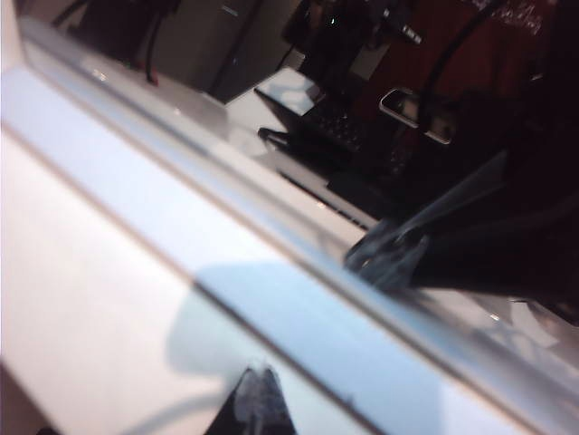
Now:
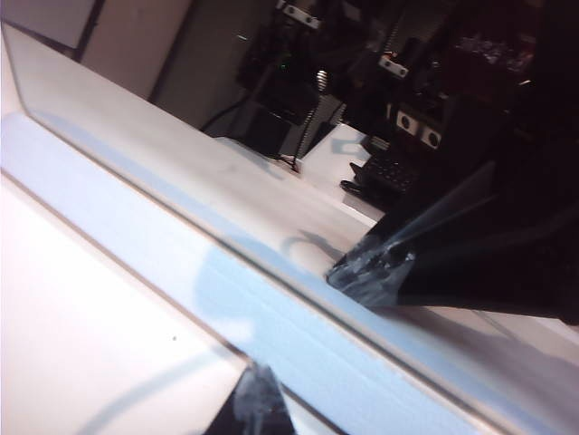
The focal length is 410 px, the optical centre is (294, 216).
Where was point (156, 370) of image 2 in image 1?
out of view
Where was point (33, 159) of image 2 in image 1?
out of view
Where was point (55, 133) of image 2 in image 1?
out of view
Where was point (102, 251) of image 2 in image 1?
out of view
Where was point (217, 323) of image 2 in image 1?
out of view
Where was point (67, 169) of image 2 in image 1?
out of view
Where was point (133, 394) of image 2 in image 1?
out of view
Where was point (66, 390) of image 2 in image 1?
out of view
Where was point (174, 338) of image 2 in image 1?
out of view
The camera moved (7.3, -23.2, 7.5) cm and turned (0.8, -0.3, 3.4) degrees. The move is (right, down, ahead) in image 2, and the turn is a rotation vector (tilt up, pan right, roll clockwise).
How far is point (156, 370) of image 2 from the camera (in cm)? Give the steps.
Match in image 1: out of view, so can't triangulate
Depth by eye ≈ 10.4 cm
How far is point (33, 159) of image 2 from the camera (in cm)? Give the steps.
Match in image 1: out of view, so can't triangulate
Depth by eye ≈ 12.6 cm
